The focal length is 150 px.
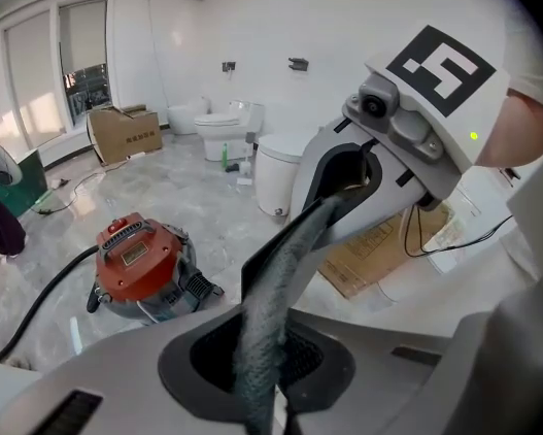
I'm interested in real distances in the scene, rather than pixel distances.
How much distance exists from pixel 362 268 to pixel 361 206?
69.1 centimetres

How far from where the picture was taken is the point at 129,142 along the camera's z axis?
4.229 feet

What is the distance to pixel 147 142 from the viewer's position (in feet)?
4.856

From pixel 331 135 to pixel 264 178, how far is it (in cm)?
84.5

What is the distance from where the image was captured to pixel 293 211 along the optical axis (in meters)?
0.133

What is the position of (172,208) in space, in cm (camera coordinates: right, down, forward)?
(-69.5, -7.2, 96.7)

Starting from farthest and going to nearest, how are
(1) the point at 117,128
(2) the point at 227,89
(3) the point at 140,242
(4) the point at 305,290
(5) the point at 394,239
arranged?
(2) the point at 227,89, (1) the point at 117,128, (4) the point at 305,290, (5) the point at 394,239, (3) the point at 140,242

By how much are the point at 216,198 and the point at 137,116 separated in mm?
1490

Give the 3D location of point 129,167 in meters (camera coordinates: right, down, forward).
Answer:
(-1.510, -0.581, 1.245)

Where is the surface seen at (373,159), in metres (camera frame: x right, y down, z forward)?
(0.073, -0.042, 0.101)

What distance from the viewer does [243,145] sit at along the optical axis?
1.711 meters

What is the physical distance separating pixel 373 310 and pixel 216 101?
313.6 cm

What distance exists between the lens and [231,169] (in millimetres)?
1504

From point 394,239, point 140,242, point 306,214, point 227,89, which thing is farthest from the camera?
point 227,89

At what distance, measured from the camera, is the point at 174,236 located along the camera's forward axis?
0.358 meters

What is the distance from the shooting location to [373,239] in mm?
573

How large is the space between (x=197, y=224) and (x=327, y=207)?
95.5 centimetres

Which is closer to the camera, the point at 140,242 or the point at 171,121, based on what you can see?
the point at 140,242

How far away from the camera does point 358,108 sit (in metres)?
0.096

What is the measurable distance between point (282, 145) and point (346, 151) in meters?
0.794

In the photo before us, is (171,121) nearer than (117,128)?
No

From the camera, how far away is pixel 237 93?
182.1cm
